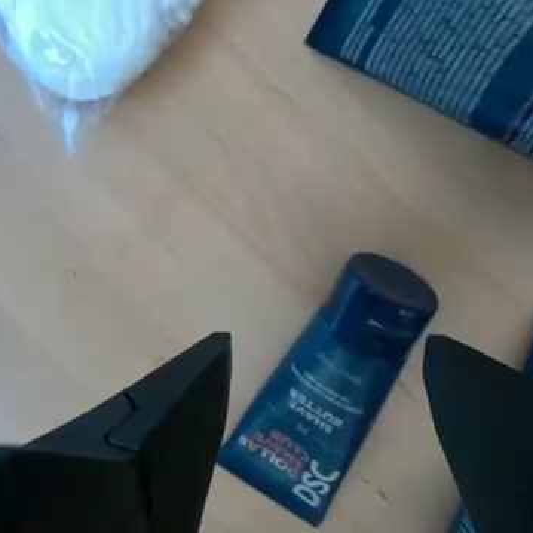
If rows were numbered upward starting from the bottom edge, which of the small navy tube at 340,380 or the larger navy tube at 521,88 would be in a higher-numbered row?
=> the larger navy tube
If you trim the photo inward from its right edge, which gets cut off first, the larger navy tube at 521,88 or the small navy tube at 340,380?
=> the larger navy tube
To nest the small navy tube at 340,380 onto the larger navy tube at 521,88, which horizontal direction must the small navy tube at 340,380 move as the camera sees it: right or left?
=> right
